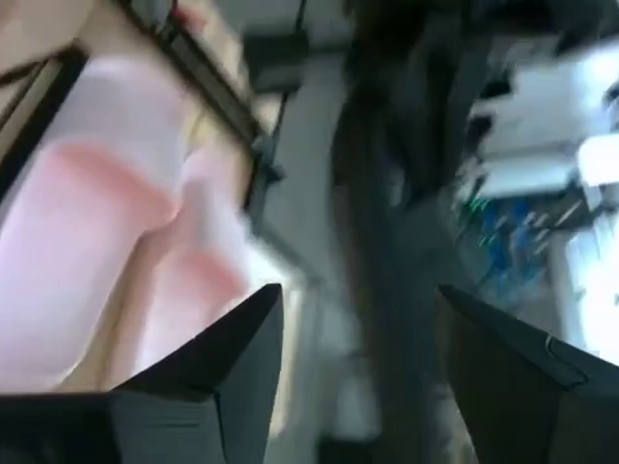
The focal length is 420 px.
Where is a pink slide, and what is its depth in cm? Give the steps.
Position in the image: (94, 195)
Endpoints: (2, 205), (118, 277)
Size in the image = sqrt((118 - 2)^2 + (277 - 205)^2) = 137 px
True size ≈ 8.3 cm
Depth = focal length * true size / size in the image = 420 * 8.3 / 137 = 25.4 cm
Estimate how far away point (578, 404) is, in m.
0.054
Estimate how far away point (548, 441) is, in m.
0.061
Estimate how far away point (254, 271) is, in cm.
49.3
